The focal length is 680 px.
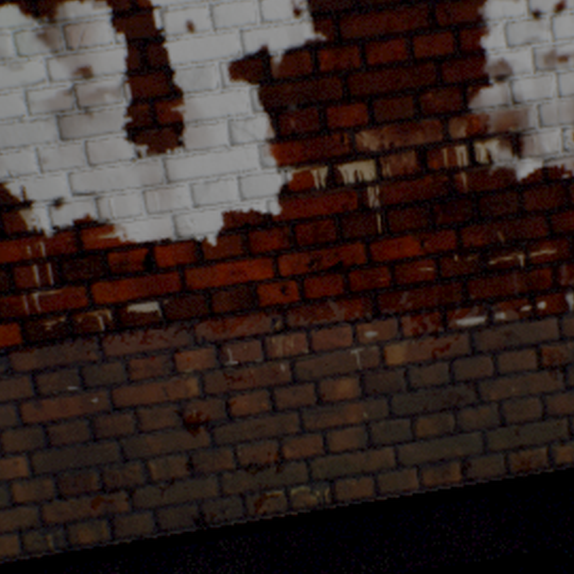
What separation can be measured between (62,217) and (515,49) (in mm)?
1598

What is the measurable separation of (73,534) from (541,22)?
2368 mm

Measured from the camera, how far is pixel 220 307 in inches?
91.5

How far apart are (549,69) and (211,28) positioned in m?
1.12

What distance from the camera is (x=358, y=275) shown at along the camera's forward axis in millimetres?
2316

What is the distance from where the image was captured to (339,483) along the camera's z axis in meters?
2.41

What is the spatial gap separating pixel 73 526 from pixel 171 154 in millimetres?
1337

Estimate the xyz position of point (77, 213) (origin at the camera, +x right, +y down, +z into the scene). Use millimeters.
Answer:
(-685, -242, 2277)

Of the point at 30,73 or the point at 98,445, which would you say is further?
the point at 98,445

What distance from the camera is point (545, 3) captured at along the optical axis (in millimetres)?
2205

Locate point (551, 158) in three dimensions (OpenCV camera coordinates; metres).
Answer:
(0.90, -0.44, 2.27)

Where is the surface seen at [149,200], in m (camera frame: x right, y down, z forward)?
(-0.45, -0.29, 2.27)

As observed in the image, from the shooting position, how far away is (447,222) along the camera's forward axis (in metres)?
2.30

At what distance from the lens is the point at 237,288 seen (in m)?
2.32

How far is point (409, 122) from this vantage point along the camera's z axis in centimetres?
225

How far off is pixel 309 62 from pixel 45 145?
90cm

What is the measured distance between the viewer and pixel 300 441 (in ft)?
7.84

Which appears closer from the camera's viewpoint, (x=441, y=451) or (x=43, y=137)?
(x=43, y=137)

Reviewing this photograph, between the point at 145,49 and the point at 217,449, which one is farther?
the point at 217,449

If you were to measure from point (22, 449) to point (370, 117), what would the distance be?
5.37ft

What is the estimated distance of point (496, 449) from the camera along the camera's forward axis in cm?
241
